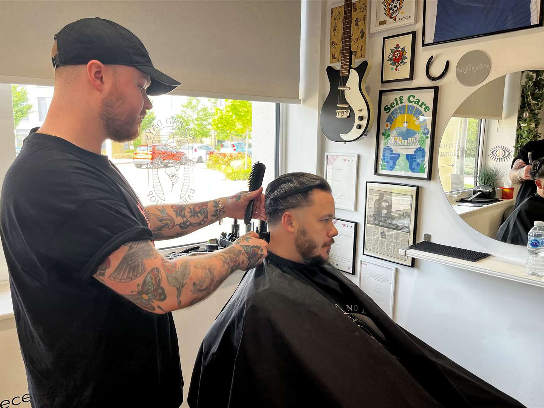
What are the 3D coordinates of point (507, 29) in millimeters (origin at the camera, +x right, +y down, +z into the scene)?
(1070, -793, 1801)

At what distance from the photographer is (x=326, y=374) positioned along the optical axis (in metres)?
1.12

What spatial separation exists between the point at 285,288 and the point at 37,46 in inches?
58.7

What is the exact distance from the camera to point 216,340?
4.34 ft

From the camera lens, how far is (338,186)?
2.63m

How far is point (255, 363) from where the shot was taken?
112 centimetres

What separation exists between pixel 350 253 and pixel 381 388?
1.50m

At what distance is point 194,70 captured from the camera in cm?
217

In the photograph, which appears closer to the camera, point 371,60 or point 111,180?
point 111,180

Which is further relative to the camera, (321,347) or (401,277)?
(401,277)

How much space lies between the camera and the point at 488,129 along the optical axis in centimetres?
190

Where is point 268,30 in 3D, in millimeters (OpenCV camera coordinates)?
(-25, -1072, 2430)

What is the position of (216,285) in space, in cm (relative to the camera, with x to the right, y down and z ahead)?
(-14, 20, 98)

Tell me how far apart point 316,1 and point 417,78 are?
917 millimetres

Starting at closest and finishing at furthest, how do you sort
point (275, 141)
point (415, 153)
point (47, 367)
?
point (47, 367), point (415, 153), point (275, 141)

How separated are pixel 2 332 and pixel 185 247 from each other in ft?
3.36

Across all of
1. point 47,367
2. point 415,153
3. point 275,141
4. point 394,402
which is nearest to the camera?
point 47,367

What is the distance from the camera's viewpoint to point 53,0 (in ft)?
5.53

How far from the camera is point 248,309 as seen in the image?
119cm

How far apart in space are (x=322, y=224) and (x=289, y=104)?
1.65 metres

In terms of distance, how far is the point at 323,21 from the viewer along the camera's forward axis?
259cm

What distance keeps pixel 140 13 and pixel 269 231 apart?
1.30 m

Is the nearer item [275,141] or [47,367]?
[47,367]
